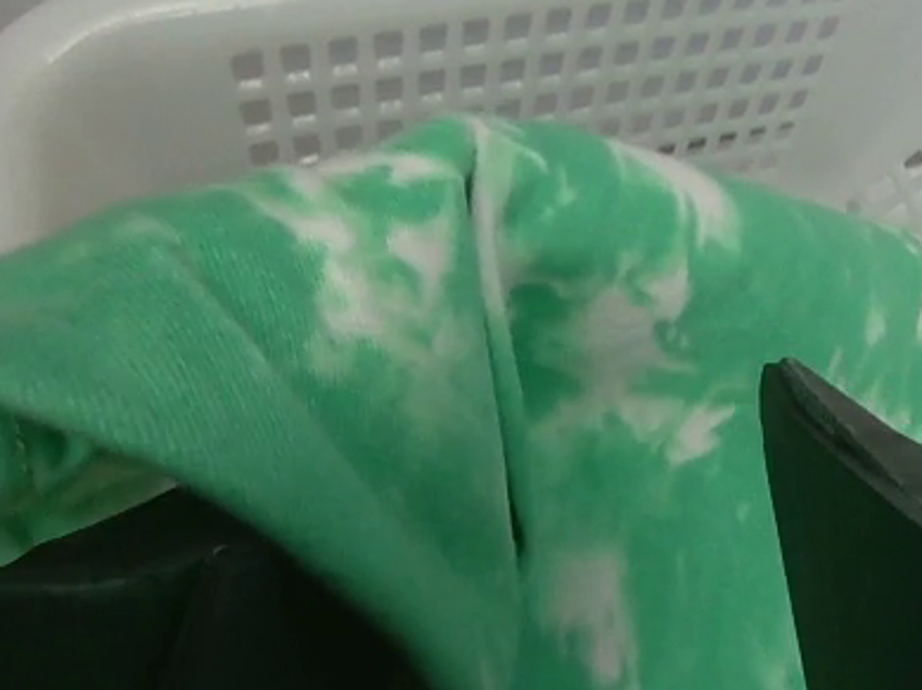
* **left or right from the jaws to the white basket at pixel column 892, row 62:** right
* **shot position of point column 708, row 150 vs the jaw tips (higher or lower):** higher
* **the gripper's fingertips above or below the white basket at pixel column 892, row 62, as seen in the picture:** below
